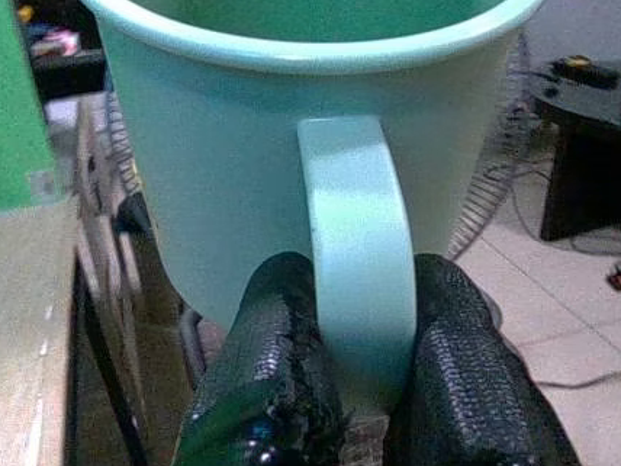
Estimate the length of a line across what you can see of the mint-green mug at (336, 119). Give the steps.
Actual size ≈ 6.9 cm
Opposite edges: (102, 34), (470, 169)
Apparent size = √((470 − 102)² + (169 − 34)²) = 392 px
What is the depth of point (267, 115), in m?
0.084
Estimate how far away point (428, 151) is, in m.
0.097
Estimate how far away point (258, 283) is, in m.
0.085
